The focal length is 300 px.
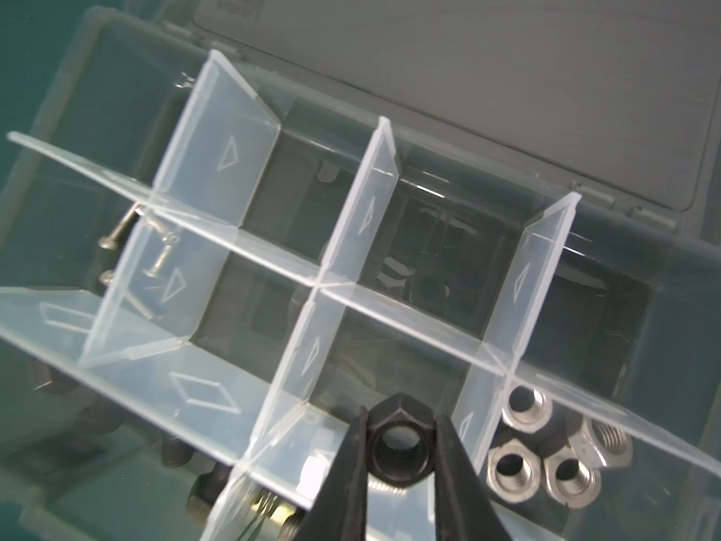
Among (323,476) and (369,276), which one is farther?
(369,276)

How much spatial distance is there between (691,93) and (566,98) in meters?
0.061

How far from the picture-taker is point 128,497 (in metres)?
0.163

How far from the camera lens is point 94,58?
0.160 metres

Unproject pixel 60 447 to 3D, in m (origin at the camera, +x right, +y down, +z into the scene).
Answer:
(-0.144, 0.080, 0.173)

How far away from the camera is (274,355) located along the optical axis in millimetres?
172

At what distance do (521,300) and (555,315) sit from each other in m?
0.052

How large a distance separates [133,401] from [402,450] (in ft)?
0.332

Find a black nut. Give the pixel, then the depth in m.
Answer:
[399,468], 0.091 m

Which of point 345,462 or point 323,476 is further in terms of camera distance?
point 323,476

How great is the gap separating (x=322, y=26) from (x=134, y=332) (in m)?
0.176

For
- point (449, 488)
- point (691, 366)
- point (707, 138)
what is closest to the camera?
point (449, 488)

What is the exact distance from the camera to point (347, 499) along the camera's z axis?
2.55 inches

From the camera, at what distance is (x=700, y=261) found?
3.97 inches

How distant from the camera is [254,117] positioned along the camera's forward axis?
0.513 ft

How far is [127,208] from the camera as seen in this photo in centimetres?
19.5

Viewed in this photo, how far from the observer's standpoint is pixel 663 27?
0.451 ft

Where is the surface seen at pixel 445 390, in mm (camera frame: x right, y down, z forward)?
(44, 57, 153)
